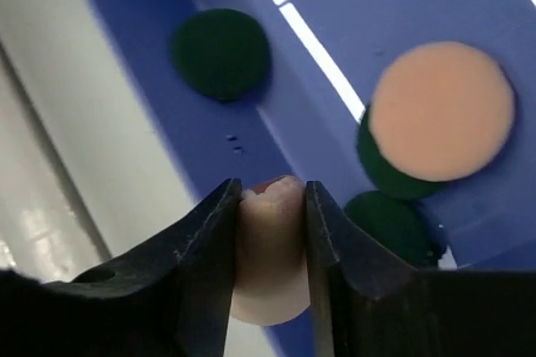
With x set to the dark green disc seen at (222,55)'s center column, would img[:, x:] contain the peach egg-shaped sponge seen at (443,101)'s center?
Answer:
Yes.
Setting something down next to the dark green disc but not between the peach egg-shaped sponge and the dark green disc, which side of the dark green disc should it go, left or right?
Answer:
Left.
